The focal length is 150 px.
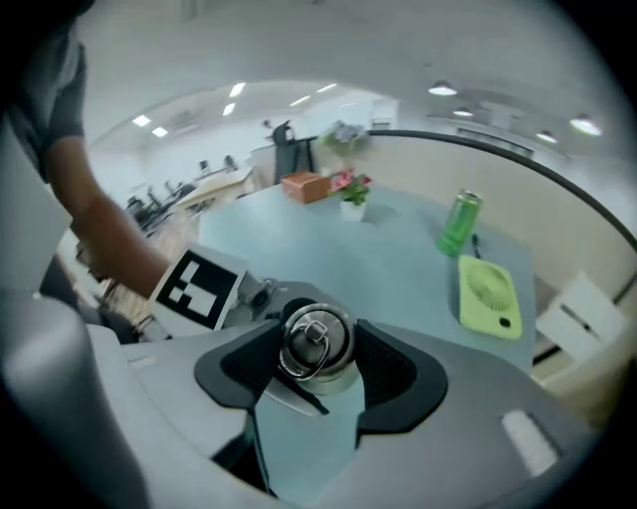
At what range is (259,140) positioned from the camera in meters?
4.830

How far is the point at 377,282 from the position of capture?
0.874 feet

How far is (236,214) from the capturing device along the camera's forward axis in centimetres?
60.0

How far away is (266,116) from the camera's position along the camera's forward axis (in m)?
4.369

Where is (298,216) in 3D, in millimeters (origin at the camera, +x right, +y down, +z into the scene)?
(-75, -109, 505)

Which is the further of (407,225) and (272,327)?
(407,225)

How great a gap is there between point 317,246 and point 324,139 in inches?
23.56

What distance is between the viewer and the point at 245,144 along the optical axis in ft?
15.458

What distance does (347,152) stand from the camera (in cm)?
67.9

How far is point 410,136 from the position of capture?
46.2 cm

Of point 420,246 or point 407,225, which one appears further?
point 407,225

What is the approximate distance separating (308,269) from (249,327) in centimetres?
22.9

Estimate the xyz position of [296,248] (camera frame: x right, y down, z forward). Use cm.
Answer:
(-6.0, 0.0, 37.5)

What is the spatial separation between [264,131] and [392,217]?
256.86 inches

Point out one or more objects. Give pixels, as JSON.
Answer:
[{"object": "ring", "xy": [304, 348]}]

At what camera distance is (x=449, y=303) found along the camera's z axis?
205 mm

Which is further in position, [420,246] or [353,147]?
[353,147]

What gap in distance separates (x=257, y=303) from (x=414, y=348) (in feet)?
0.397
